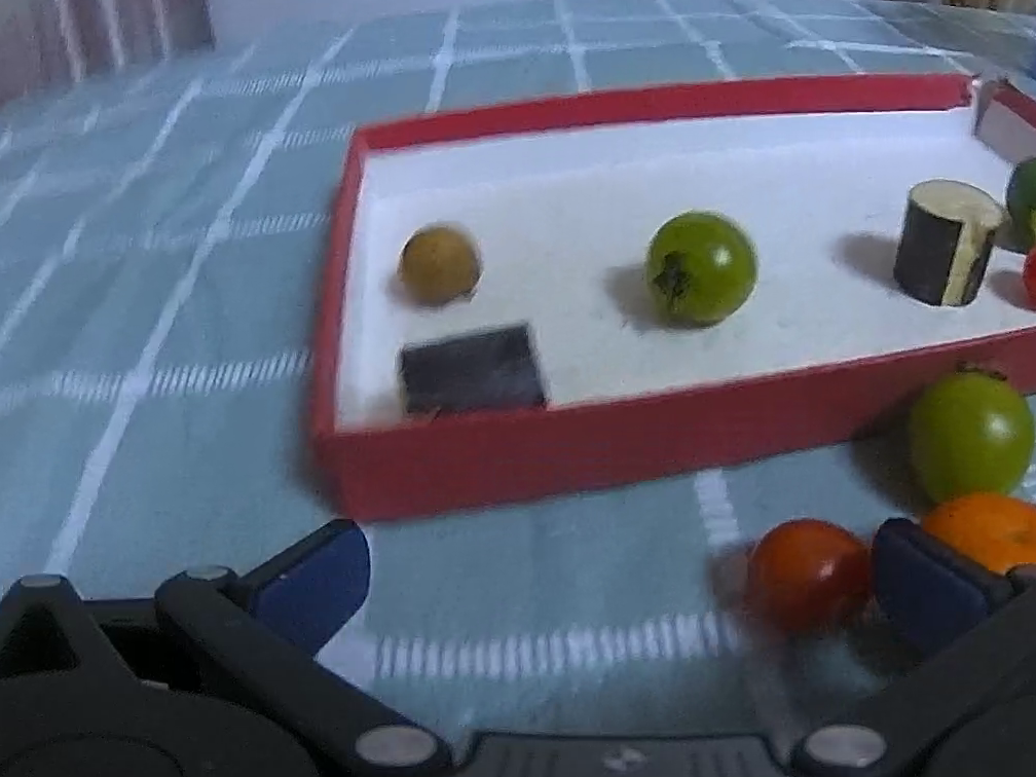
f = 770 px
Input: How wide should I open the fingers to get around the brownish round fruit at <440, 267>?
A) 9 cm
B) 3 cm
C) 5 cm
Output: B
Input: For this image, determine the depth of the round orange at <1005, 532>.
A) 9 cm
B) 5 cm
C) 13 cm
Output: C
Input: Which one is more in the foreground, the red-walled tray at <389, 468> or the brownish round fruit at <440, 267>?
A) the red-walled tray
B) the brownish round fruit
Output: A
